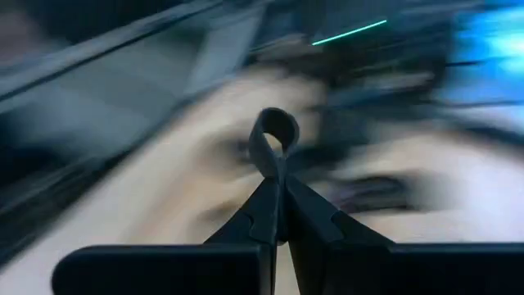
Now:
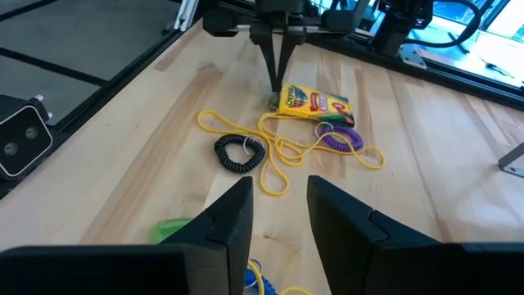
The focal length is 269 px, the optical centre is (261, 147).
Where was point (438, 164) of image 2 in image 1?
hidden
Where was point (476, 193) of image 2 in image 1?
out of view
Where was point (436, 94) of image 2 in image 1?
[496, 160]
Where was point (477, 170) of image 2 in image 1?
out of view
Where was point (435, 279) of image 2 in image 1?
on the gripper
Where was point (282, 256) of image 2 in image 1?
out of view
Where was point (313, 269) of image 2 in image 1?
out of view
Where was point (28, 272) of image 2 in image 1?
on the gripper
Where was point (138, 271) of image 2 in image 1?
on the gripper
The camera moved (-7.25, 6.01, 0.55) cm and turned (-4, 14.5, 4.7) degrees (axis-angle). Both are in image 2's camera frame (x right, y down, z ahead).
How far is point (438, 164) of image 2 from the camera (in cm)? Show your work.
Same point in image 1: hidden, so can't triangulate
Depth by eye: about 34.7 cm
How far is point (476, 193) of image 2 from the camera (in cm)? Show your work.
Same point in image 1: out of view, so can't triangulate
Depth by eye: about 32.2 cm
